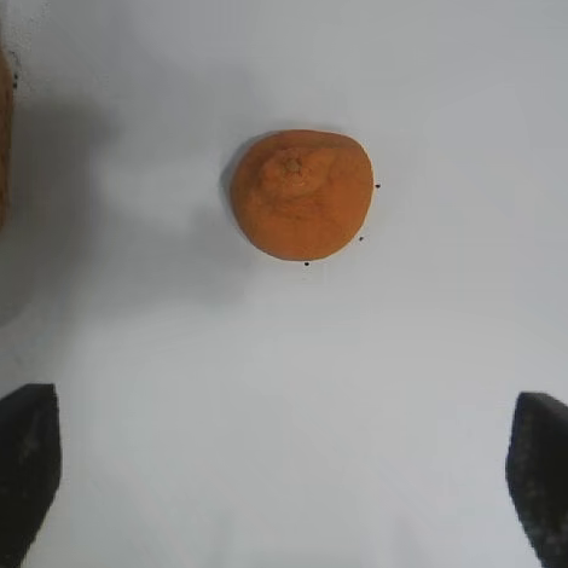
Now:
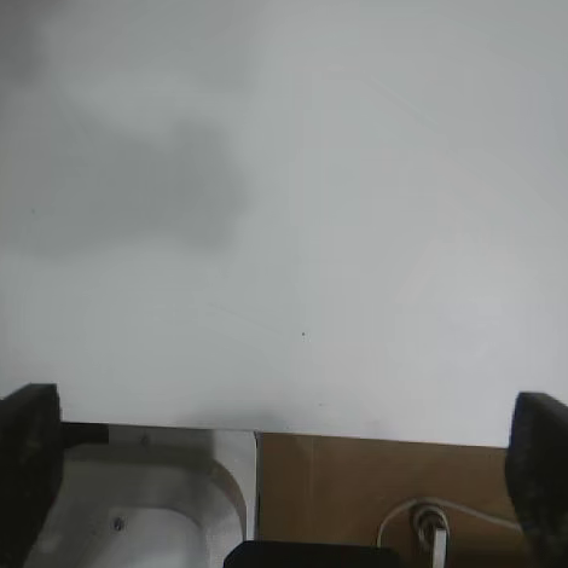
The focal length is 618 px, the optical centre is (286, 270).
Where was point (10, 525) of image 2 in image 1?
on the gripper
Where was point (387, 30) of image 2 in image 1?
[444, 286]
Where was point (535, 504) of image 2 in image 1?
on the gripper
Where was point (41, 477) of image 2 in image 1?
on the gripper
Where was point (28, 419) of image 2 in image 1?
on the gripper
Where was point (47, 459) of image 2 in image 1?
on the gripper
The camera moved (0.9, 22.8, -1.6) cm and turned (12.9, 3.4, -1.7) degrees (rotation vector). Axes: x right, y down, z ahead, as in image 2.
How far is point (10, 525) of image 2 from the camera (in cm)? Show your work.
Match in image 1: it moves with the camera, so can't triangulate
Depth by eye ≈ 10.1 cm
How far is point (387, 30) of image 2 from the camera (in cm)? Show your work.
Match in image 1: (444, 286)
Lens distortion: small
Without the rotation = (444, 286) rotated by (-12.9, -3.4, 1.7) degrees = (407, 432)
Shift in y = 432 − 30 = 402 px
Pixels from centre = 432 − 270 = 162 px
Depth = (focal length × move down − pixels from centre × move ahead) / shift = (618 × 22.8 − 162 × (-1.6)) / 402 = (14090.4 − (-259.2)) / 402 = 14349.6 / 402 = 35.7 cm
